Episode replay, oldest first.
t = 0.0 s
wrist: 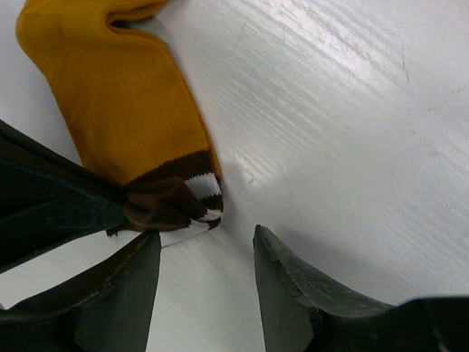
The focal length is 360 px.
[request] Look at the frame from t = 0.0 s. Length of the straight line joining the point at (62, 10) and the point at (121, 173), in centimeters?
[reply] 8.5
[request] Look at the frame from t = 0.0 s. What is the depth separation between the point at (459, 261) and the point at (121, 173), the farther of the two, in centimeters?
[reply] 5.7
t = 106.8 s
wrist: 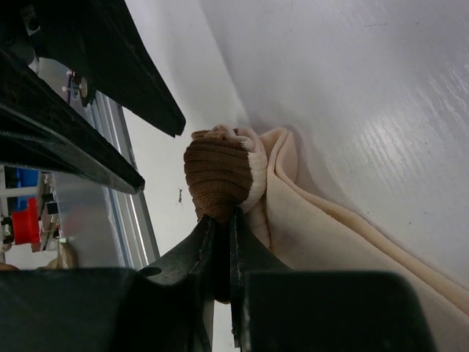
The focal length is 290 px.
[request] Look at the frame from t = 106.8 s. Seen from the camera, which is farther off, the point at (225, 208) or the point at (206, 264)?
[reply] point at (225, 208)
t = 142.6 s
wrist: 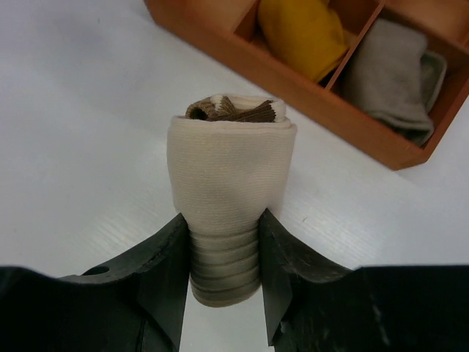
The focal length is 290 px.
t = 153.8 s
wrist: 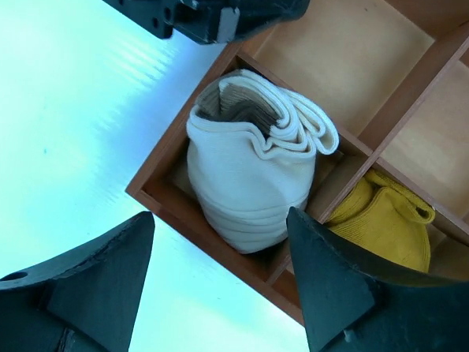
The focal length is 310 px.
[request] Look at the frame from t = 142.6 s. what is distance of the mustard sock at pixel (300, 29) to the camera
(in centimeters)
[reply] 21.6
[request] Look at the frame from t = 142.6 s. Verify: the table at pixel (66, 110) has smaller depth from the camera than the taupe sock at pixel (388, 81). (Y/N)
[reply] N
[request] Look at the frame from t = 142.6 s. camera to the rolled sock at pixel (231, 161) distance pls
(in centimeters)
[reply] 11.3
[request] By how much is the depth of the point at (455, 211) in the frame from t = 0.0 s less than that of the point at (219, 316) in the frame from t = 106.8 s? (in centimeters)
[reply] 7.8
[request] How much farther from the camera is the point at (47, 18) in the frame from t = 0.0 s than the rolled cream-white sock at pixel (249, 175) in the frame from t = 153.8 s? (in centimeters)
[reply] 2.9
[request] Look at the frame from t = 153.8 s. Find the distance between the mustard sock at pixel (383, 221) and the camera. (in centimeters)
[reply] 15.6
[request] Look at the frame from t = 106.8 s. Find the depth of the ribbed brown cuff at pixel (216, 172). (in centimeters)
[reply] 13.5
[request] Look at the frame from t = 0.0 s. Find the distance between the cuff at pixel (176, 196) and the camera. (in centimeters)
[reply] 15.9
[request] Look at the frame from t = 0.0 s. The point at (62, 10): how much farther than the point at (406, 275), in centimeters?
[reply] 3.3
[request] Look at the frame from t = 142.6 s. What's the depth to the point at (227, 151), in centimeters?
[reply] 11.1
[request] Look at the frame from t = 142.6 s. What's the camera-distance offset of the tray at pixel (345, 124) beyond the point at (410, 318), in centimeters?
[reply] 19.8
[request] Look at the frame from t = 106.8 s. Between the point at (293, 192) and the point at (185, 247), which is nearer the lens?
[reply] point at (185, 247)
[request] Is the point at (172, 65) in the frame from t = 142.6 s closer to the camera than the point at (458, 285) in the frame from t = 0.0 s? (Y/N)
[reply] N
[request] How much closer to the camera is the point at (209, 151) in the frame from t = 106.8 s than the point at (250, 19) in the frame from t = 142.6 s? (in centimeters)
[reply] 9.9
